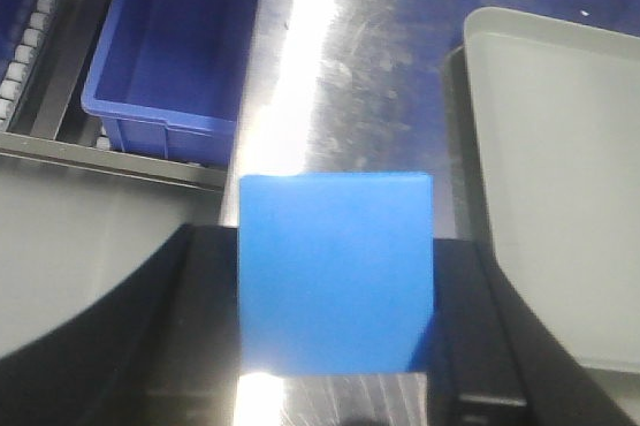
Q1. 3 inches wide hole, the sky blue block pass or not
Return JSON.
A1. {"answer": true}

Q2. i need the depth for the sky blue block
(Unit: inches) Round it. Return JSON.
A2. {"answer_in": 4}

